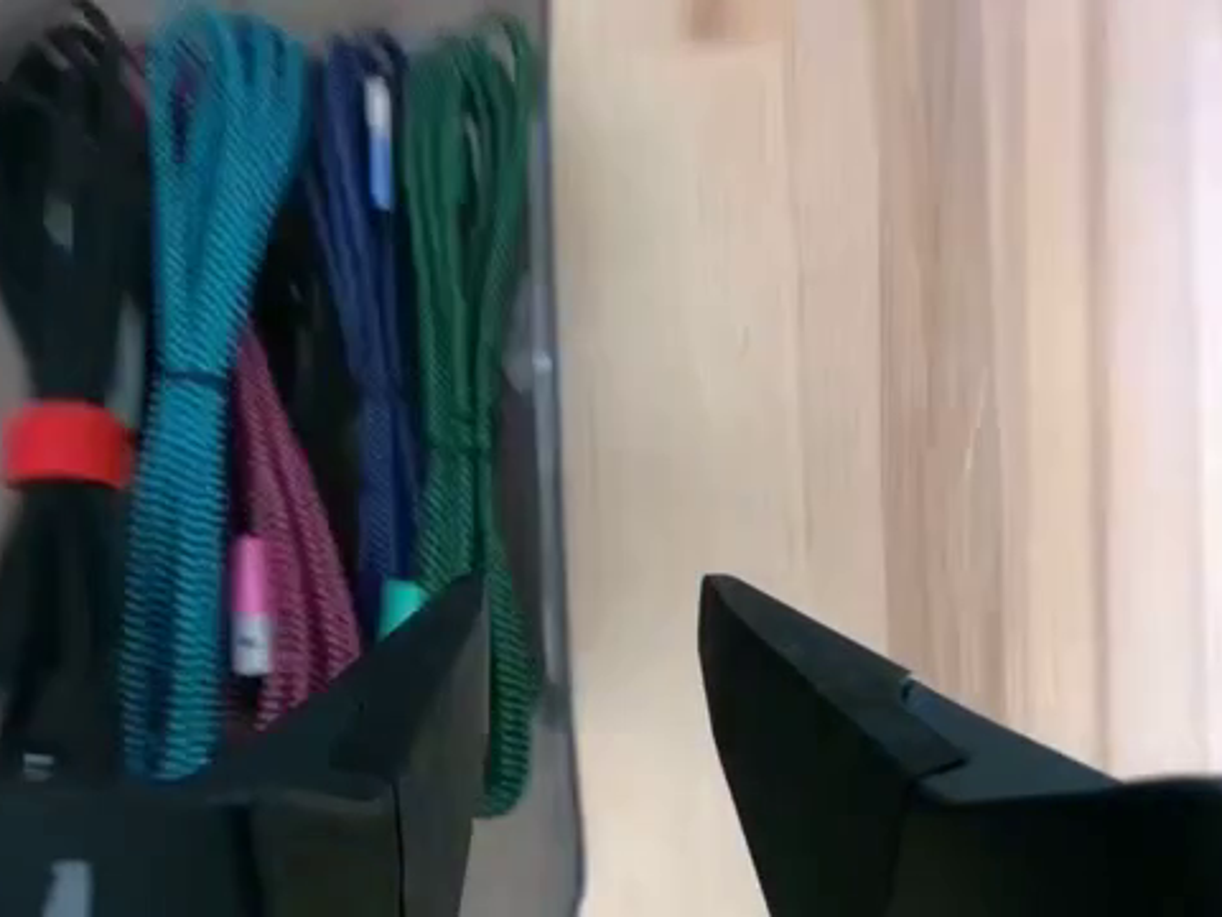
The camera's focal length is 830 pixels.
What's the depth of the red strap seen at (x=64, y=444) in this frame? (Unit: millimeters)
155 mm
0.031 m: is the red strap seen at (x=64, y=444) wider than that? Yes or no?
No
